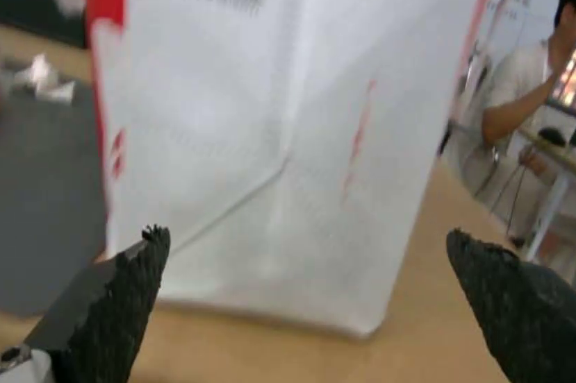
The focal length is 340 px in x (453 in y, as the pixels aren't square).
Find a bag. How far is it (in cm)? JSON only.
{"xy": [273, 119], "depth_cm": 19.9}
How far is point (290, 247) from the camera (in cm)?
22.3
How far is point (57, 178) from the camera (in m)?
0.348
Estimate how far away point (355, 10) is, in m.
0.183
